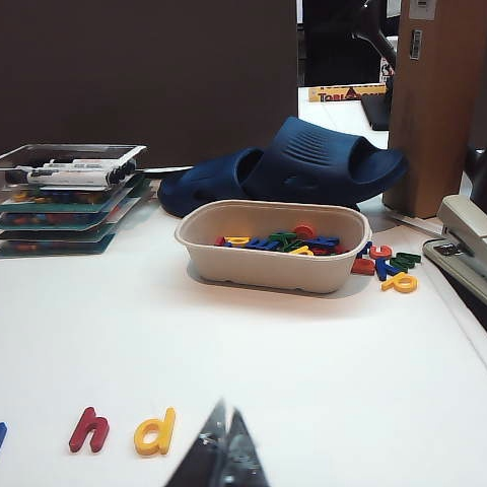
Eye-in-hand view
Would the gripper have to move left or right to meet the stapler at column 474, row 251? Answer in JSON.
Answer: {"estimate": "right"}
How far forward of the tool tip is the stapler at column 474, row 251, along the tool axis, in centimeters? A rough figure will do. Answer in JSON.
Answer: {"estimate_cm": 30}
